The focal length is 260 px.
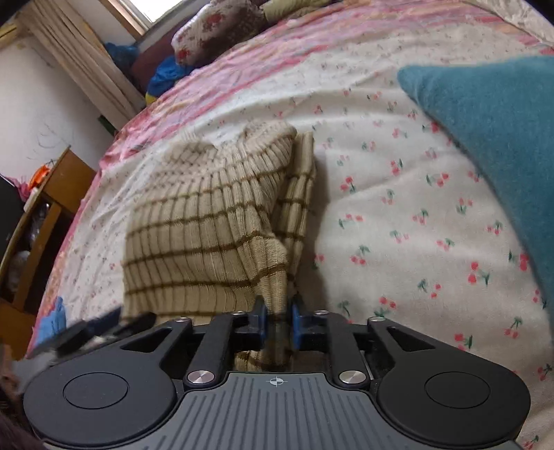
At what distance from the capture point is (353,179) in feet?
0.71

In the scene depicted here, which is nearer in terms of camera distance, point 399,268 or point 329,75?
point 399,268

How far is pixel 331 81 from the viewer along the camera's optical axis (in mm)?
328

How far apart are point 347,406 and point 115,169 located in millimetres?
718

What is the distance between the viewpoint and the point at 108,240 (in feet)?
1.38

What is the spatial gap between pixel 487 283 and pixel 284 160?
161mm

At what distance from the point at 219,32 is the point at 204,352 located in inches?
66.28

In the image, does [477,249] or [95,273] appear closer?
[477,249]

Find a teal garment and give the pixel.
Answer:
[492,138]

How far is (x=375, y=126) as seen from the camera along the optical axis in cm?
23.6

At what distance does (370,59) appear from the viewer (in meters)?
0.32

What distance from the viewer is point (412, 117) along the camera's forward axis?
0.709 ft

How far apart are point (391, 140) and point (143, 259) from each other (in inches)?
9.45

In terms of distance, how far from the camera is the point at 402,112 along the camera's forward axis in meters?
0.23

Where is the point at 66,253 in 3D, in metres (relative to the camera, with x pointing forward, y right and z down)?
(0.627, -0.685, 0.045)

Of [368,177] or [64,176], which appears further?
[64,176]

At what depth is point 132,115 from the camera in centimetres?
182.2

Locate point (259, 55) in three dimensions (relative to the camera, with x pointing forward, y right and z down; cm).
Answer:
(57.8, -5.2, -50.4)
